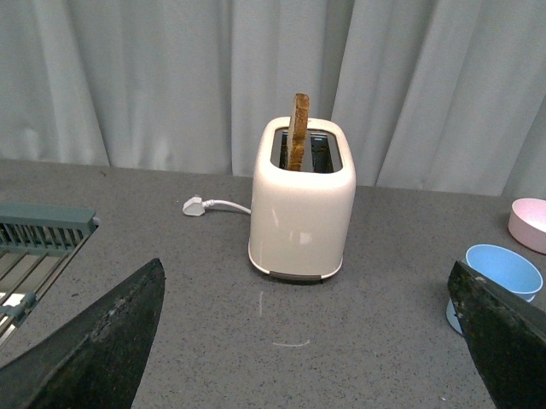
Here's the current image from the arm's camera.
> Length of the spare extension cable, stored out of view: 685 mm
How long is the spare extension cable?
685 mm
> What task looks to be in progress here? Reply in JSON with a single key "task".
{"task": "unclear from one frame; possibly handling the blue cup or the bread in the toaster"}
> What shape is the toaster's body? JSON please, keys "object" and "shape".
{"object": "toaster", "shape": "upright rounded box"}
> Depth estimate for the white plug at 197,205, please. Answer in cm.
59.5 centimeters
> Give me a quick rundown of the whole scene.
A cream toaster with a slice of bread sticking out of the top sits on a speckled grey surface in front of a pale curtain. A green rack is on the left, and a blue cup and a pink cup-like item are on the right. Two dark gripper fingers reach in from the bottom corners, with the right one up against the blue cup.
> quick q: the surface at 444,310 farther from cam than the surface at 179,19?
no
